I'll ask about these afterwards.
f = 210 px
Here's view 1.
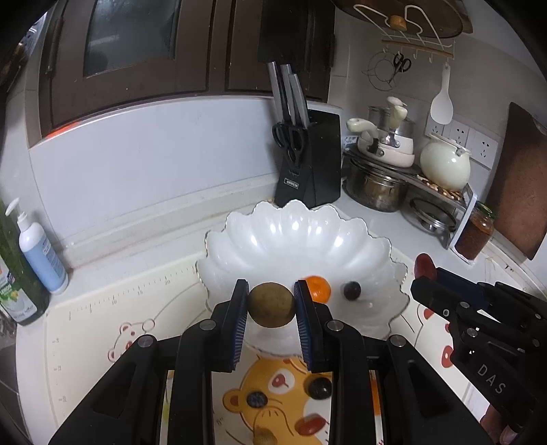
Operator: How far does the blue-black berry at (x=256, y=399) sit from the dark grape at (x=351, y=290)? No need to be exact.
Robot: 192 mm
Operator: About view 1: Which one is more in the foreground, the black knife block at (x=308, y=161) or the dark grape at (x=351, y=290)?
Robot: the dark grape
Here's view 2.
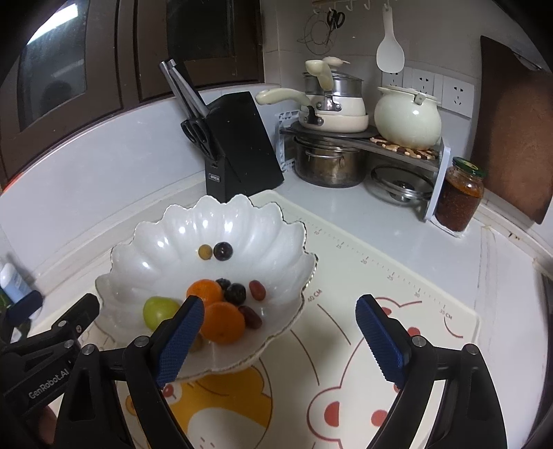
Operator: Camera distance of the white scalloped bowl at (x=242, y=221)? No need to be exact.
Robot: 327 mm
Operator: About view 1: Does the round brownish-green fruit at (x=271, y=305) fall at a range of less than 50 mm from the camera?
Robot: no
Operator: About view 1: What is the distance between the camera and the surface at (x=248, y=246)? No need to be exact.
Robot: 338 mm
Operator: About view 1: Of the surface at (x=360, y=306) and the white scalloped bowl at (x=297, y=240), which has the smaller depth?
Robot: the surface at (x=360, y=306)
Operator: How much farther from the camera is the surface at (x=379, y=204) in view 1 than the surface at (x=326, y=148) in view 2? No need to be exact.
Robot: 85 mm
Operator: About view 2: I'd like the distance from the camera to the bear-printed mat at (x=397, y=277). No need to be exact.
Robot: 278 mm
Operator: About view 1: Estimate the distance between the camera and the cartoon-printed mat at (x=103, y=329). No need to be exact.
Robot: 204 mm
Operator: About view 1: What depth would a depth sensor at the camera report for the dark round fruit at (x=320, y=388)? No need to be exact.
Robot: 171 mm
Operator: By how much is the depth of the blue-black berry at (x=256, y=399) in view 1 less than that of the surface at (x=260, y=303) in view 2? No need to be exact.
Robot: 86 mm
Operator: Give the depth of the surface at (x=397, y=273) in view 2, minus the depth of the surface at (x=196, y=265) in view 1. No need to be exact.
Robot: 52 mm
